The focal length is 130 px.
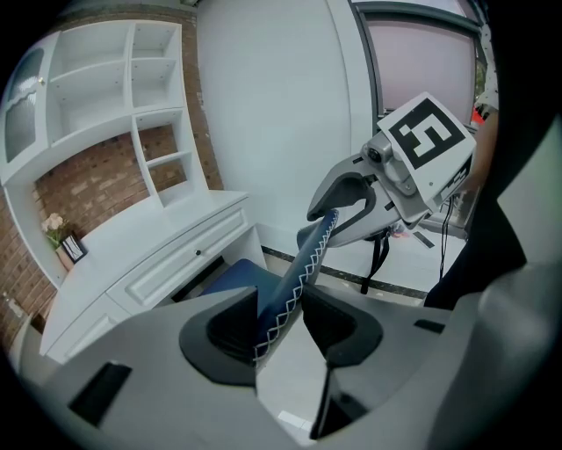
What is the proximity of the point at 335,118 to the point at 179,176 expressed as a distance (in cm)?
105.9

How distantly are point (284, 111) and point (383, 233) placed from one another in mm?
885

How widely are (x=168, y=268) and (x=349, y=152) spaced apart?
0.85 m

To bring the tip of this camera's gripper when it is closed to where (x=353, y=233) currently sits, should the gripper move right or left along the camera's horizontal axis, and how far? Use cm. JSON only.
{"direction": "right", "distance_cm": 7.8}

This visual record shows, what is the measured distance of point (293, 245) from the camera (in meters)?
1.06

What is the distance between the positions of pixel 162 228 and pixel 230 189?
0.83 m

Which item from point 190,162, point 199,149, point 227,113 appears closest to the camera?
point 190,162

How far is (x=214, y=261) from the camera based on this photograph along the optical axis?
119.6 centimetres

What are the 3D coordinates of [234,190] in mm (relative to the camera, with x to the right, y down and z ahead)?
(-397, -292, 1128)

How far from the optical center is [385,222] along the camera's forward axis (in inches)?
4.55

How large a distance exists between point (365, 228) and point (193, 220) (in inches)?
18.29

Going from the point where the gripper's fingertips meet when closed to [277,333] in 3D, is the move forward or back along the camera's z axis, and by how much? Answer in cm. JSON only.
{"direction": "back", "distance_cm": 2.4}

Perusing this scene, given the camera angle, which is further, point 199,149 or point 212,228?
point 199,149

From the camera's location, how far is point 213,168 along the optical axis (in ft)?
3.46

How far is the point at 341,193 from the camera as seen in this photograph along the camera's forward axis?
0.18 meters

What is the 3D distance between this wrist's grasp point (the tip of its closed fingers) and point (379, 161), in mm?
151

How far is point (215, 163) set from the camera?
1.06 m

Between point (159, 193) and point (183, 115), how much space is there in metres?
0.50

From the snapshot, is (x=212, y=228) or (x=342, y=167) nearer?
(x=342, y=167)

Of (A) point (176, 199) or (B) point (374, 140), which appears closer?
(B) point (374, 140)

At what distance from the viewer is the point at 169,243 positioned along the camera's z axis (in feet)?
1.09

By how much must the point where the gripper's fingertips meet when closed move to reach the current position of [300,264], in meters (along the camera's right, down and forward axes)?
(0.013, -0.015, 0.010)

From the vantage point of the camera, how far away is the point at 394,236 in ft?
2.23

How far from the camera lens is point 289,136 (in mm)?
654

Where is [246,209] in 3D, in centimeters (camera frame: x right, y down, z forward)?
(-14.5, -6.0, 58.4)

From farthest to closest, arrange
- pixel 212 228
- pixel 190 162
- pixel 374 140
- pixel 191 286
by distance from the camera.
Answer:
pixel 191 286
pixel 190 162
pixel 212 228
pixel 374 140

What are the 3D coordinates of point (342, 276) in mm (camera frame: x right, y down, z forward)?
(486, 410, 923)
